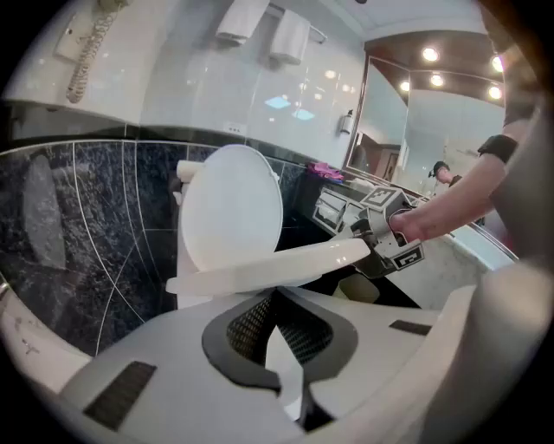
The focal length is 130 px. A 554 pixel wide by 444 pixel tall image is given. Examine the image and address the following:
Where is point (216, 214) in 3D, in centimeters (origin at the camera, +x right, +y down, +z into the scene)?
(-18.6, -1.8, 40.2)

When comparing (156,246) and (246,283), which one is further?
(156,246)

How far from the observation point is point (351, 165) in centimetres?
83.7

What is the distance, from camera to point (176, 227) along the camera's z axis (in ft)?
1.856

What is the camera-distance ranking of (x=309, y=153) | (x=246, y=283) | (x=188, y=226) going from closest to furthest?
(x=246, y=283), (x=188, y=226), (x=309, y=153)

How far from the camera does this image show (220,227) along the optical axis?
0.418m

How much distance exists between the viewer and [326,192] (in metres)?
0.586

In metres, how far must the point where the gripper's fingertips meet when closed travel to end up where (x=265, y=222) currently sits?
0.386

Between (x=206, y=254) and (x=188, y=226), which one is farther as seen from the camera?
(x=206, y=254)

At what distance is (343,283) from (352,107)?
115.9 centimetres

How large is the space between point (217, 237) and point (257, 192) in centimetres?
20.4

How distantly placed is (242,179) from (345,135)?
80.9 centimetres

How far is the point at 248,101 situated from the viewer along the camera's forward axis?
1.465 ft

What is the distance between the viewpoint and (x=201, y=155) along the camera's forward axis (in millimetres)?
479

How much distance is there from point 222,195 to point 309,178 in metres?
0.484

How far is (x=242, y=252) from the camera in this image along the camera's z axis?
47.6 centimetres

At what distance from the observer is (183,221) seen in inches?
13.63

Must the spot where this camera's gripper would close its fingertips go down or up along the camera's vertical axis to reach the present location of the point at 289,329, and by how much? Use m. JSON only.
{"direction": "down", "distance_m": 0.032}

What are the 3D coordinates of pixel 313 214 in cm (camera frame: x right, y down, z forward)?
(20.3, -2.9, 66.5)

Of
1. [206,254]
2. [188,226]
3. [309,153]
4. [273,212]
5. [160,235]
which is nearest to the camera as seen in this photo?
[188,226]

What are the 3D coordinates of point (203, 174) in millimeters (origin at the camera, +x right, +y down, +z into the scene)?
(-209, -134, 348)

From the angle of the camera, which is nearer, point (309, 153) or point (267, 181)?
point (267, 181)

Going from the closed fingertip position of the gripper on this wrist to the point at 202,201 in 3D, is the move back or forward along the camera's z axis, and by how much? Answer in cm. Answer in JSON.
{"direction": "forward", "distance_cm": 25.9}

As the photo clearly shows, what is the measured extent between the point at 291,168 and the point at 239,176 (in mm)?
382

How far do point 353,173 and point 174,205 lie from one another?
3.675ft

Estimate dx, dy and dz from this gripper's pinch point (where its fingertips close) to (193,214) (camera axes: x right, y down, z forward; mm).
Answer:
(-255, -70, 252)

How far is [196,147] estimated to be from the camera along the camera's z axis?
45.4 centimetres
